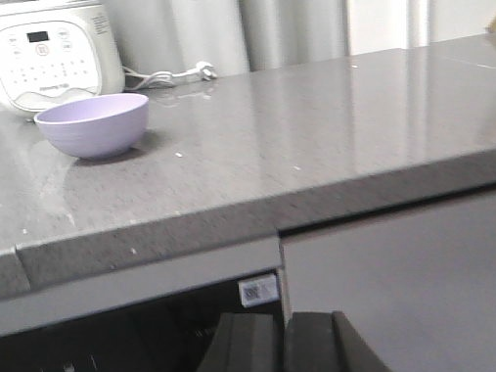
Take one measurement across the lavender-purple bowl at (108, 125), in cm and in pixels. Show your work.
Physical size ≈ 11.6 cm
Edges: (46, 138), (146, 118)
Size in pixels = sqrt((146 - 46)^2 + (138 - 118)^2) = 102 px
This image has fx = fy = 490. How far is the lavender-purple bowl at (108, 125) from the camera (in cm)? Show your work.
Distance = focal length * physical size / size in pixels = 490 * 11.6 / 102 = 55.7 cm
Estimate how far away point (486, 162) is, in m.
0.500
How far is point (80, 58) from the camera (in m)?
0.775
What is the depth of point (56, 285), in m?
0.441
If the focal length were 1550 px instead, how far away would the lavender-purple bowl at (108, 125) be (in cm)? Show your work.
Distance = focal length * physical size / size in pixels = 1550 * 11.6 / 102 = 176.3 cm
